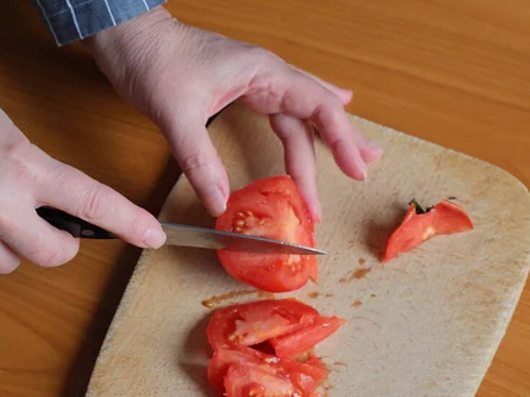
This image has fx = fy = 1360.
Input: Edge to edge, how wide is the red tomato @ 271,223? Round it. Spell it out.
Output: Seven centimetres
